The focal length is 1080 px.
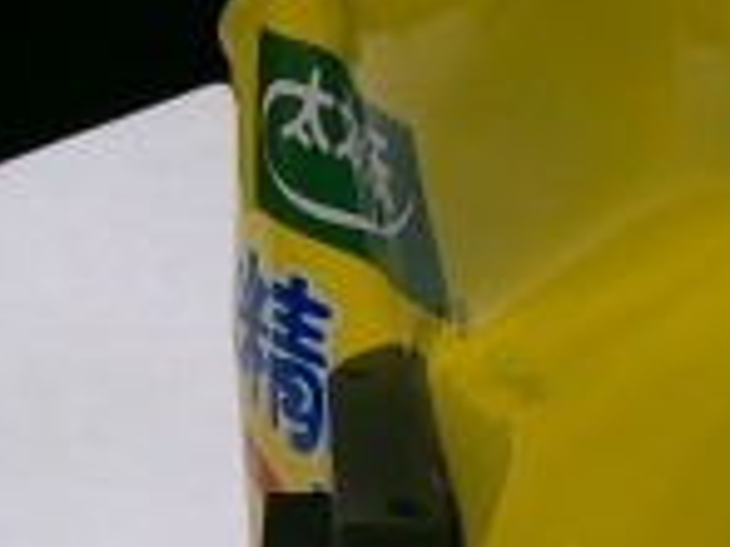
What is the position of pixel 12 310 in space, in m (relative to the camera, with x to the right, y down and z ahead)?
(-0.160, 0.017, 0.486)

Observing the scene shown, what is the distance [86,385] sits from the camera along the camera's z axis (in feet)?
1.416

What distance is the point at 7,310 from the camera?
487 mm

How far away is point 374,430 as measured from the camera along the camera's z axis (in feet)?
0.313

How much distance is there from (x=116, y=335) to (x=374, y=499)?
0.393m

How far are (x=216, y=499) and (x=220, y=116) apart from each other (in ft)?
1.151

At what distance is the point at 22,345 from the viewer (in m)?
0.461

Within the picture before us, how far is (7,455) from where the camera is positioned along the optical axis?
0.395m

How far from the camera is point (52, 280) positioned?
1.664ft

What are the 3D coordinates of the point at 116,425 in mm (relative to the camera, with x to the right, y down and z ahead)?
(-95, 58, 406)

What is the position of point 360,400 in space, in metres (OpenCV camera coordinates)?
(-0.001, 0.012, 0.103)

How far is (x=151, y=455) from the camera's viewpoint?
388 millimetres

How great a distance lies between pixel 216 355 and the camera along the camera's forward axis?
44.1 cm

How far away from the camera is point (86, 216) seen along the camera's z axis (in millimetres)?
563
